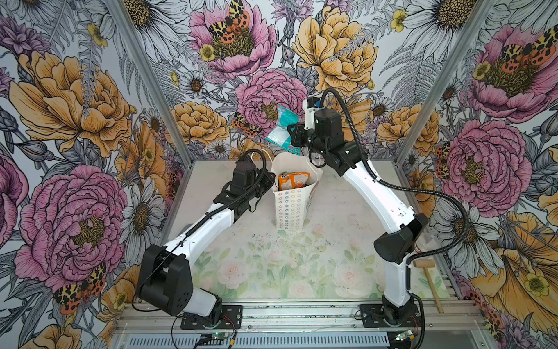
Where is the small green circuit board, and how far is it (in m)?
(221, 335), 0.720 m
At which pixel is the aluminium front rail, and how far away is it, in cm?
(251, 326), 74.8 cm
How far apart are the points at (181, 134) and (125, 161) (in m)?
0.396
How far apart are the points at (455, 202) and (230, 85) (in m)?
0.893
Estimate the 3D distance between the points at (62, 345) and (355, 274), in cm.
88.8
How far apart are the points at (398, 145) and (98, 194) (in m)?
1.320
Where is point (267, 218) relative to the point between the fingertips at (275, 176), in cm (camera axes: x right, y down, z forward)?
-4.3, 18.8, 16.1
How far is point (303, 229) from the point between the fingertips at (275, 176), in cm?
28.6
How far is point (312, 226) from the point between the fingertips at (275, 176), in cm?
30.3
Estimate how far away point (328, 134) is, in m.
0.565
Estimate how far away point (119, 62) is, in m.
0.756
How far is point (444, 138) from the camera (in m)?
0.928
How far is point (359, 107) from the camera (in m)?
1.025
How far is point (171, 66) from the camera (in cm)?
88.5
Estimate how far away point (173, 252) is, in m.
0.446
